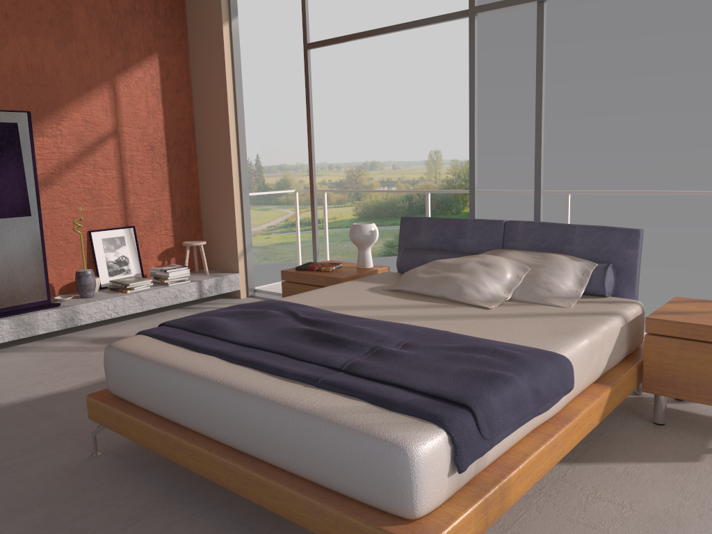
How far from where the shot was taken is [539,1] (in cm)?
409

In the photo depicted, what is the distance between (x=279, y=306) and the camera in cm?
337

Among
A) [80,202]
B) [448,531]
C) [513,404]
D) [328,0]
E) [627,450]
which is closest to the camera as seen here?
[448,531]

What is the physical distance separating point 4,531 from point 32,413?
1.28m

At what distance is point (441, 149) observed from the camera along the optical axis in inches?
940

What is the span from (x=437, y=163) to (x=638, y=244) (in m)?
20.9

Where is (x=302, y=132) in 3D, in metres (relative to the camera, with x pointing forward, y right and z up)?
(22.85, -2.00, 4.99)

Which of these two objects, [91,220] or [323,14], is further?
[323,14]

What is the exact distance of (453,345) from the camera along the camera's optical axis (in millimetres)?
2534

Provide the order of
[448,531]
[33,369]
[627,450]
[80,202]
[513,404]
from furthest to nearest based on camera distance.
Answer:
[80,202]
[33,369]
[627,450]
[513,404]
[448,531]

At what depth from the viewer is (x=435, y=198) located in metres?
24.1

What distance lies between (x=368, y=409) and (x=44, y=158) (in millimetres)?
4580

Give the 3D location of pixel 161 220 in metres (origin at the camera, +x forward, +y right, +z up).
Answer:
(6.31, -1.99, 0.48)

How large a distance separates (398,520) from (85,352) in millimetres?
3613

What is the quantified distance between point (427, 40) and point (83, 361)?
69.8 feet

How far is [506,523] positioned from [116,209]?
191 inches

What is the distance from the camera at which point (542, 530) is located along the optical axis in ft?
7.49

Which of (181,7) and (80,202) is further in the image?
(181,7)

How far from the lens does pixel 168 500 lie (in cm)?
258

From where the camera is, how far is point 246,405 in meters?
2.21

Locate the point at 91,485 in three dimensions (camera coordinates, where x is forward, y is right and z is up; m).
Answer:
(2.72, -1.17, -0.96)

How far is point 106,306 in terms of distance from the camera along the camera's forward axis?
17.5ft

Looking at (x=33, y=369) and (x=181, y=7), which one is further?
(x=181, y=7)
